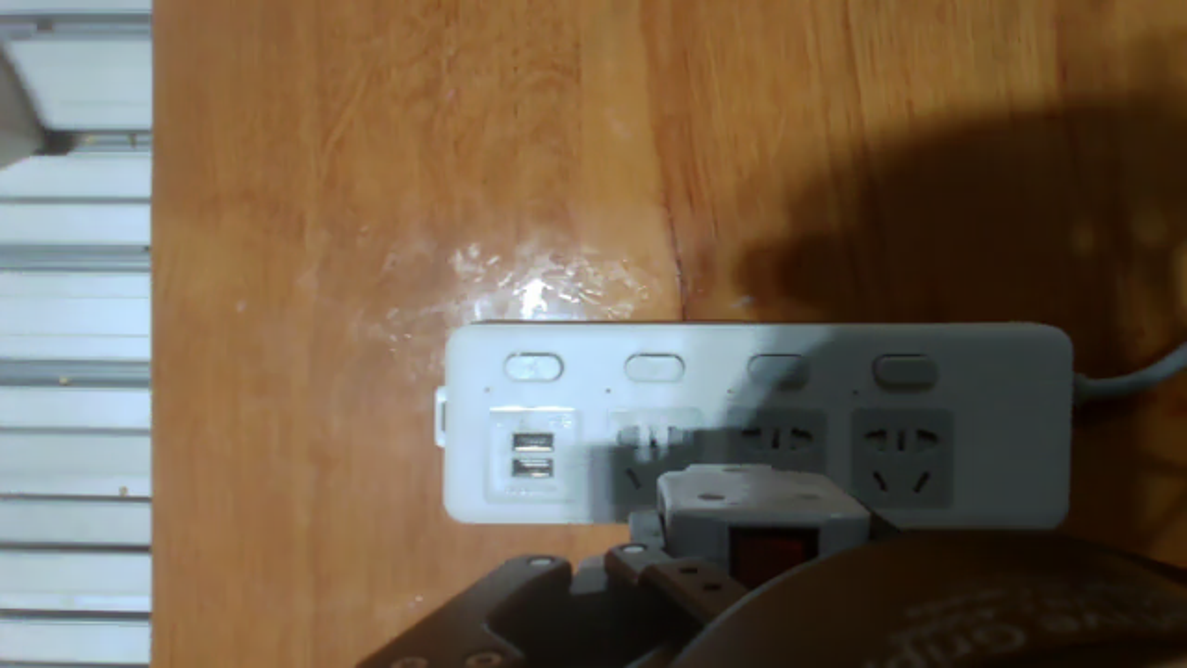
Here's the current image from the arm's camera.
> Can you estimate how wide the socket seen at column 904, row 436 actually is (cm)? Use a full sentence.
Side to side, the width of the socket seen at column 904, row 436 is about 3.4 centimetres.
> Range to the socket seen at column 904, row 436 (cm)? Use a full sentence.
The z-distance from the camera to the socket seen at column 904, row 436 is 28.5 centimetres.
